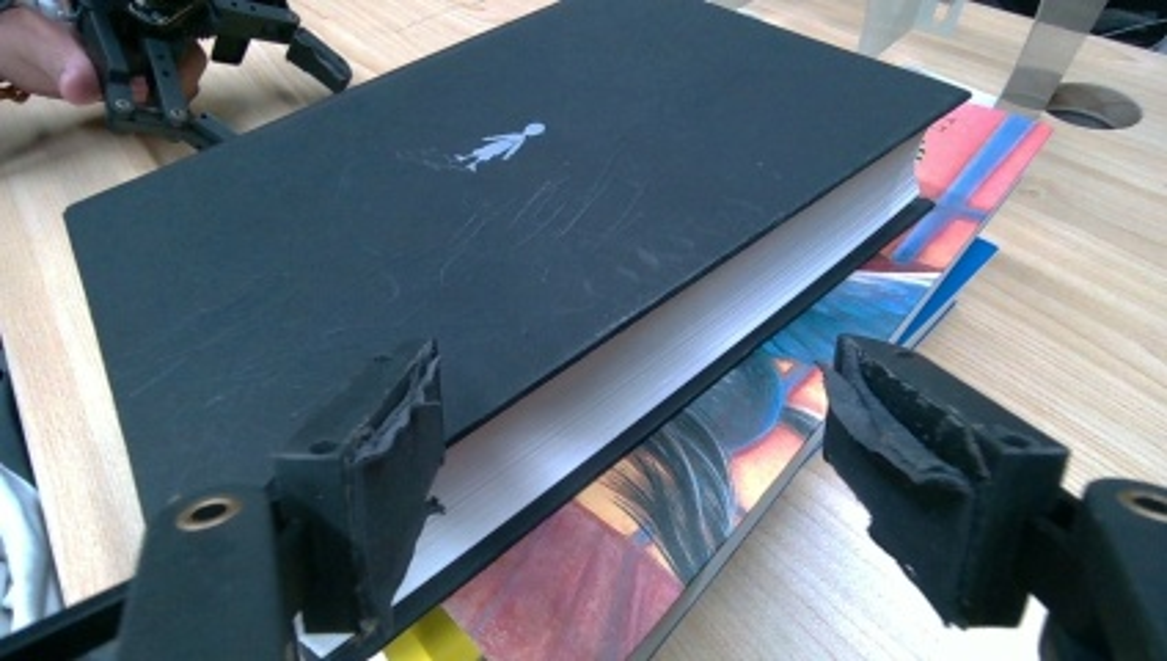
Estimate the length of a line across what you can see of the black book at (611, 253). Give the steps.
Actual span ≈ 21.0 cm
Endpoints: (130, 455), (937, 117)
Span in pixels = √((937 - 130)² + (455 - 117)²) = 875 px
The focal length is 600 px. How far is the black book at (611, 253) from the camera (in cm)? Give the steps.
Distance = focal length · actual span / span in pixels = 600 · 21.0 / 875 = 14.4 cm
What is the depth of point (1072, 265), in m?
0.260
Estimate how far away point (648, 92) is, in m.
0.190
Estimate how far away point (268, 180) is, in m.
0.174
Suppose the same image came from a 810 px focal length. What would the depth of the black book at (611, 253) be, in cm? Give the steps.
Distance = focal length · actual span / span in pixels = 810 · 21.0 / 875 = 19.4 cm
